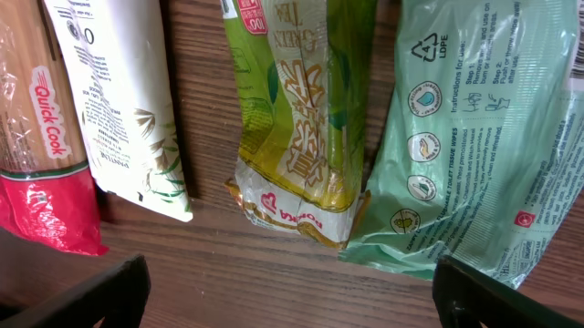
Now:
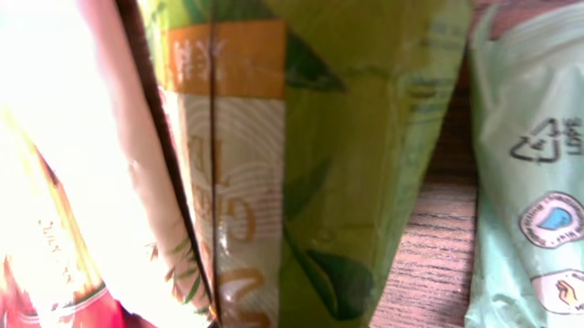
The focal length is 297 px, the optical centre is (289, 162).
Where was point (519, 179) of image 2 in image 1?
[413, 69]
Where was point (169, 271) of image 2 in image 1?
[160, 140]
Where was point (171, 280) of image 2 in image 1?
[160, 149]
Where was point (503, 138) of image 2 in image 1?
[409, 41]
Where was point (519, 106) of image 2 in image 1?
[419, 24]
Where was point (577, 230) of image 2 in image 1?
[435, 106]
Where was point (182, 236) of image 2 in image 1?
[171, 118]
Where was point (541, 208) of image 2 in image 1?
[420, 89]
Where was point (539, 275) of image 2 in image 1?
[412, 135]
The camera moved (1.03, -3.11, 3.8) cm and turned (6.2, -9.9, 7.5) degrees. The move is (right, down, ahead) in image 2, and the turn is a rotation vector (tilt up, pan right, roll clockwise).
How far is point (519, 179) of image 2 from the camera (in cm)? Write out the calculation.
Match in image 1: (413, 69)
Lens distortion: small
Corrected for the turn = (413, 69) rotated by (-6.2, 9.9, -7.5) degrees = (461, 77)
Shift in y = 77 - 179 = -102 px
Pixels from centre = 77 - 162 = -85 px
Depth = (focal length * move down - pixels from centre * move ahead) / shift = (297 * (-3.11) - (-85) * 3.8) / (-102) = (-923.67 - (-323)) / (-102) = -600.67 / (-102) = 5.9 cm
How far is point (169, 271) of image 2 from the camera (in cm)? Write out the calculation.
Match in image 1: (160, 140)
Lens distortion: small
Corrected for the turn = (160, 140) rotated by (-6.2, 9.9, -7.5) degrees = (218, 185)
Shift in y = 185 - 271 = -86 px
Pixels from centre = 185 - 162 = 23 px
Depth = (focal length * move down - pixels from centre * move ahead) / shift = (297 * (-3.11) - 23 * 3.8) / (-86) = (-923.67 - 87.4) / (-86) = -1011.07 / (-86) = 11.8 cm
